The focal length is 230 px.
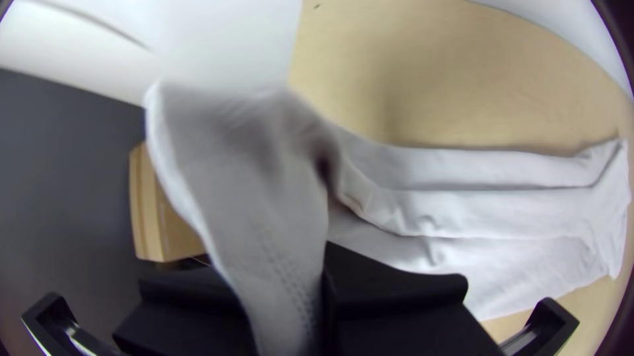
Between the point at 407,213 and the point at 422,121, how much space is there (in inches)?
3.59

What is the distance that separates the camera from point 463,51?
177 millimetres

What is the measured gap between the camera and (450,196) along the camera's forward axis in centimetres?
17.6

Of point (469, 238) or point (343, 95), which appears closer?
point (469, 238)

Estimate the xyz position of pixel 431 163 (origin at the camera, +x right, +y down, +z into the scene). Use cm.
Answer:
(11.9, -1.6, 18.6)

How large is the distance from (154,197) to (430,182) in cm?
84.4

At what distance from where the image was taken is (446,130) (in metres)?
0.188

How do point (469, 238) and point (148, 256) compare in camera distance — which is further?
point (148, 256)

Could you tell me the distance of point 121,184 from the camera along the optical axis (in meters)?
0.816

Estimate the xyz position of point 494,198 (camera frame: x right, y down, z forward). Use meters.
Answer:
(0.184, 0.017, 0.161)

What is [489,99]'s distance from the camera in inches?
6.61

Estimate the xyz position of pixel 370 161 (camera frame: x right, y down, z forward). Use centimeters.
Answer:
(6.3, -1.8, 20.6)

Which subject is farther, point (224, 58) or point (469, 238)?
point (224, 58)

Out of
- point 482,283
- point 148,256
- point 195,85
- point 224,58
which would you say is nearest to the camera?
point 482,283

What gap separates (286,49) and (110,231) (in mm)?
1047

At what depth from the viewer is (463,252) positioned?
17.0cm

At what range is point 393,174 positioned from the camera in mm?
196

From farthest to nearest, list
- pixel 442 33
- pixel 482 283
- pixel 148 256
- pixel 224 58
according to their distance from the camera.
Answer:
pixel 148 256, pixel 224 58, pixel 442 33, pixel 482 283

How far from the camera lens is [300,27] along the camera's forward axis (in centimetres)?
25.4

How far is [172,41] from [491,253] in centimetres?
65.9

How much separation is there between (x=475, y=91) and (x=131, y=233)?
1269 mm

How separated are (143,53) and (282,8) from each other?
40.2 centimetres

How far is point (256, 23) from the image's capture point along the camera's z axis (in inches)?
13.44
